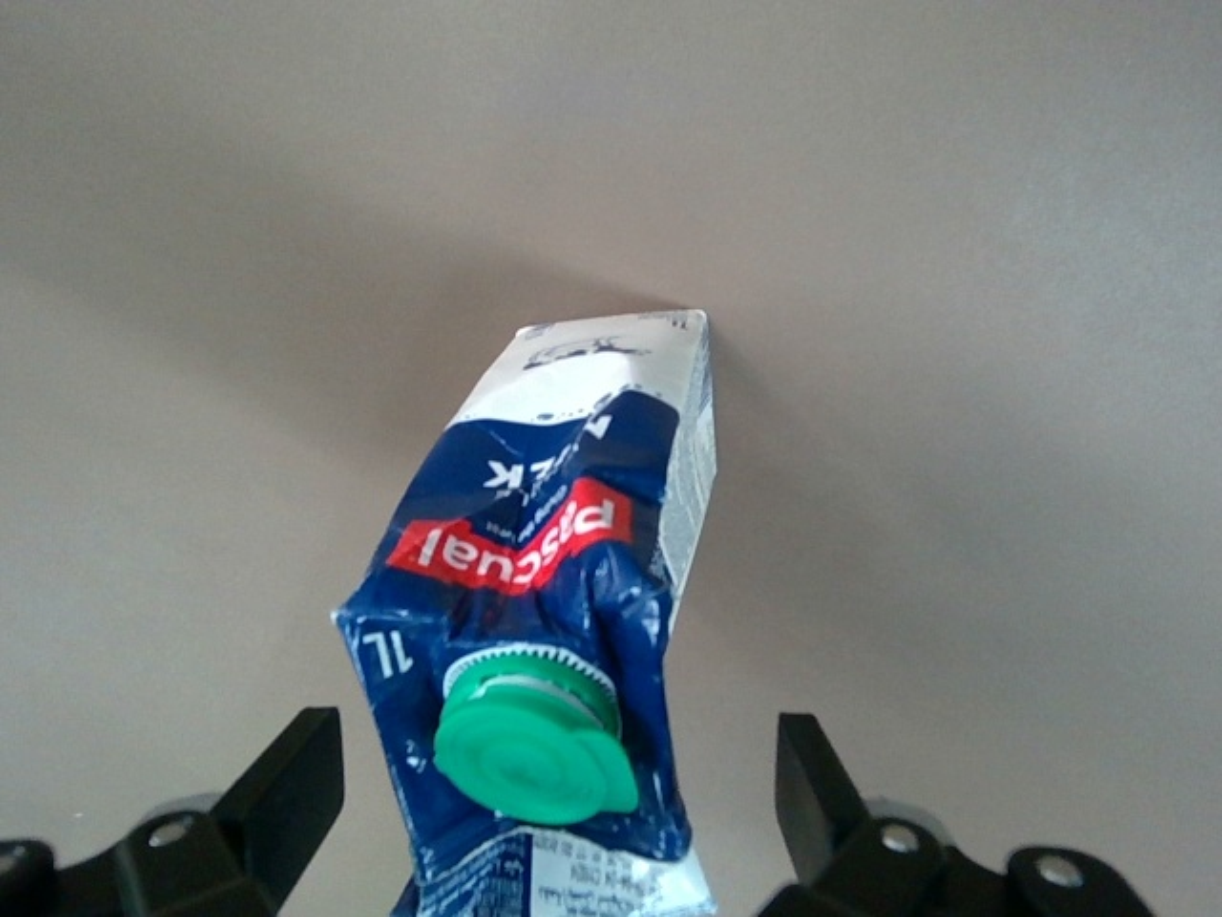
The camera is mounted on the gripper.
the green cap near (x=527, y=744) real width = 3 centimeters
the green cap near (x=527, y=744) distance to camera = 12 centimeters
